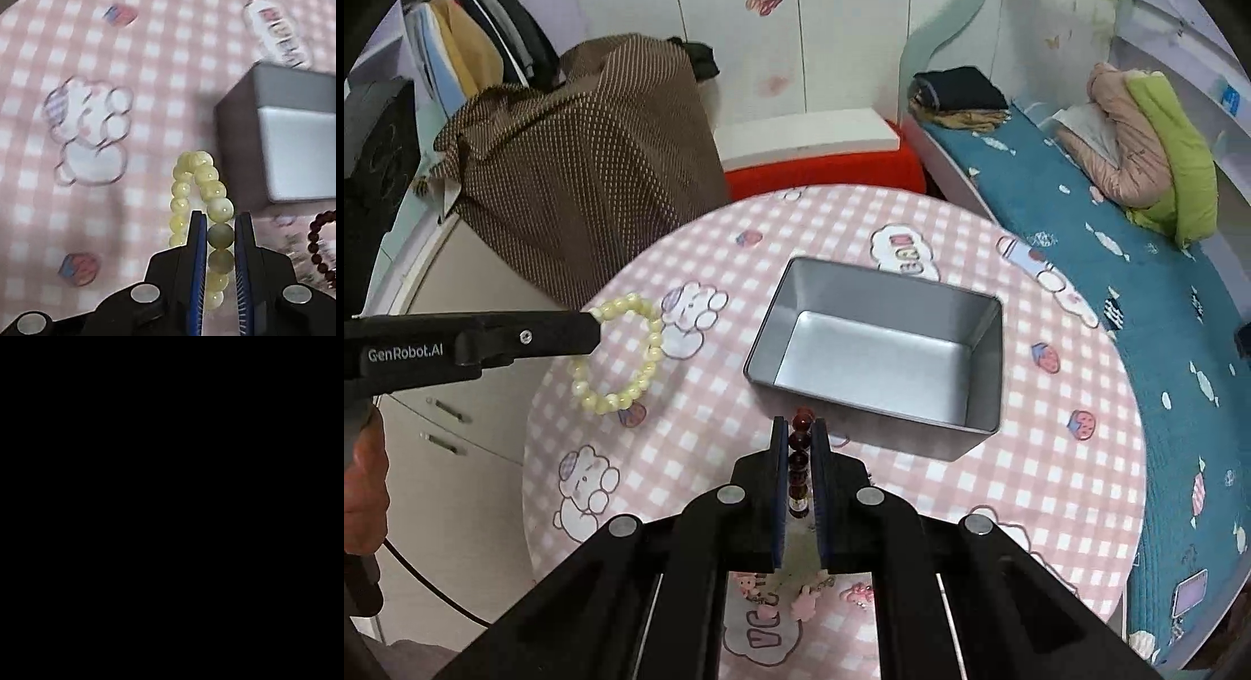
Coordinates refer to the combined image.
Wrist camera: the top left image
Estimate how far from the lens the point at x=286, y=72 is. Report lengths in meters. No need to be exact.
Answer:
0.24 meters.
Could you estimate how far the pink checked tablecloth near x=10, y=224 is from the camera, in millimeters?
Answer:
225 millimeters.
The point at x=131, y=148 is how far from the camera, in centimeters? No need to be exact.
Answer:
26 centimeters.
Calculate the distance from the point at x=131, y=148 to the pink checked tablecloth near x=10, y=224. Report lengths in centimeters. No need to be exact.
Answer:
10 centimeters.
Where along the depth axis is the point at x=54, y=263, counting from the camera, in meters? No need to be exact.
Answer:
0.23 meters.
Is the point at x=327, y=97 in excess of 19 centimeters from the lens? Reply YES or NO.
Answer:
YES.
